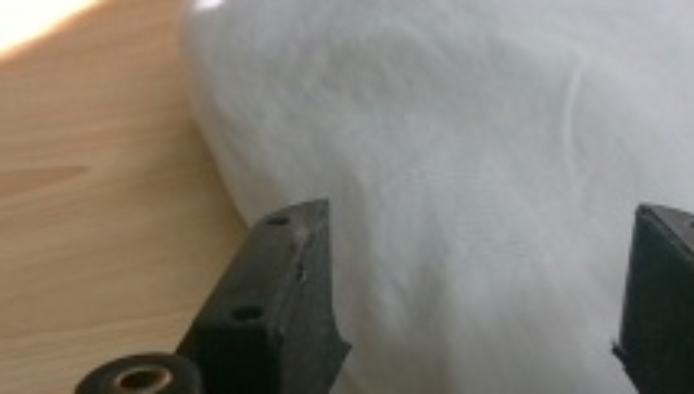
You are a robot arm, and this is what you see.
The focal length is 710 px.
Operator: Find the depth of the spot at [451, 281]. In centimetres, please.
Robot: roughly 16.2 cm
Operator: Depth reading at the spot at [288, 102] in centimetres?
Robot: roughly 20.7 cm
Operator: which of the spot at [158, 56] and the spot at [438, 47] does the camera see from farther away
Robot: the spot at [158, 56]
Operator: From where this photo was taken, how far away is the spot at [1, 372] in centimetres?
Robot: roughly 18.7 cm
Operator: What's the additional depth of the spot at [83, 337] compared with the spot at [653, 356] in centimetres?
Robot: roughly 10.8 cm
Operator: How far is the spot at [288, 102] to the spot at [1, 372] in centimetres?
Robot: roughly 10.3 cm
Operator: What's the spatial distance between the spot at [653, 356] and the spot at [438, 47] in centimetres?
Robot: roughly 12.8 cm
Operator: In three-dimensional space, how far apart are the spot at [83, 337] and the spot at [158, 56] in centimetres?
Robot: roughly 12.9 cm
